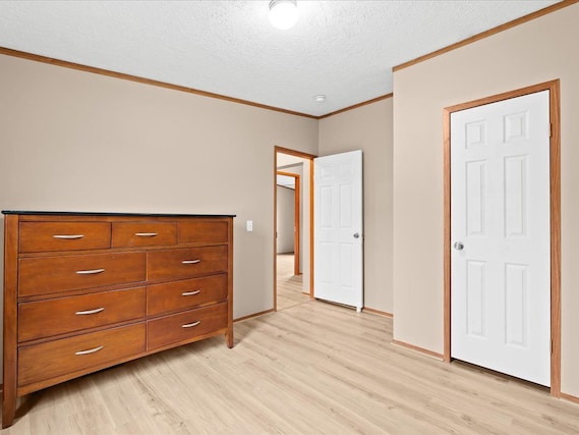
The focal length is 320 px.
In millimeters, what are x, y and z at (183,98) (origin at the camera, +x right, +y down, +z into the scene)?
(-1104, -1240, 3348)

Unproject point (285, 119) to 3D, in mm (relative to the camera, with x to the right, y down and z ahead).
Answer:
(-55, -1287, 4254)

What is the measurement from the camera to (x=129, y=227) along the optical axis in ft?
7.85

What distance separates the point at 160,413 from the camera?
2.02 m

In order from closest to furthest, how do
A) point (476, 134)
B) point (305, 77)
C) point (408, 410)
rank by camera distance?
point (408, 410), point (476, 134), point (305, 77)

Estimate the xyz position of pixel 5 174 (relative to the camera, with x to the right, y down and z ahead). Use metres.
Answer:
(-2.15, -0.32, 2.41)

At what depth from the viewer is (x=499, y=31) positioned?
2.40m

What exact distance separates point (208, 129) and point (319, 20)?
175 centimetres

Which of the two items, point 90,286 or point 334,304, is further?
point 334,304

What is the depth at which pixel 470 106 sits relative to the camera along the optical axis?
102 inches

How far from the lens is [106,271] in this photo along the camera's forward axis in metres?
2.28

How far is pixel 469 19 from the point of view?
7.45 feet

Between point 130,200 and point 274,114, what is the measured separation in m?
2.07

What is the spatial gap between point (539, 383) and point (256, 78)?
3.39 m

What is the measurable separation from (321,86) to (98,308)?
2877 mm

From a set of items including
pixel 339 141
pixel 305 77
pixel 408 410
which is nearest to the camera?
pixel 408 410

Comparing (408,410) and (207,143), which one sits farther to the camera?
(207,143)

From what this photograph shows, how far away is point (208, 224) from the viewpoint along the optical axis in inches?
112

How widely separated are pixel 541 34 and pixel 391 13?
3.49ft

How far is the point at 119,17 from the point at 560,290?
3.45 meters

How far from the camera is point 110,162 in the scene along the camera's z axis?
2.89 m

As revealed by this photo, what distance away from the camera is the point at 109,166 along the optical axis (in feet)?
9.47

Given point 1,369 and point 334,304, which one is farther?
point 334,304
